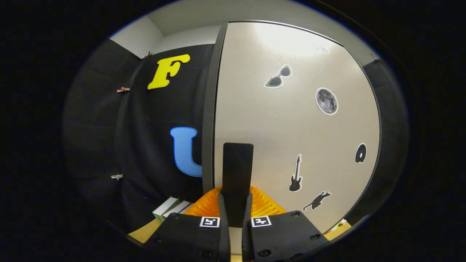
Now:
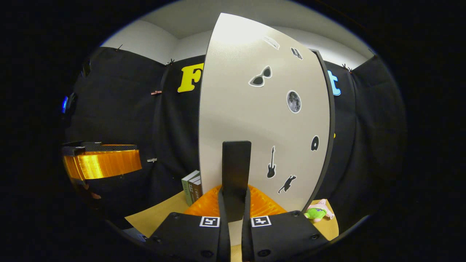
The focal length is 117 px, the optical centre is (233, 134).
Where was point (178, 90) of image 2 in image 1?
[148, 86]
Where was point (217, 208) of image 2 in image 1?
on the gripper
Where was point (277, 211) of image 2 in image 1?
on the gripper
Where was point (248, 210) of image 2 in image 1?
on the gripper
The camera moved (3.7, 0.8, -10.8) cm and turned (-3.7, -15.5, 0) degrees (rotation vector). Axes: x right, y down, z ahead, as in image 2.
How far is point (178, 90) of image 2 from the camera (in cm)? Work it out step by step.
Match in image 1: (148, 86)
Lens distortion: too large to triangulate
Depth ≈ 74.7 cm
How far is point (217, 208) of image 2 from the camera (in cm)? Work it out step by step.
Match in image 1: it moves with the camera, so can't triangulate
Depth ≈ 8.4 cm
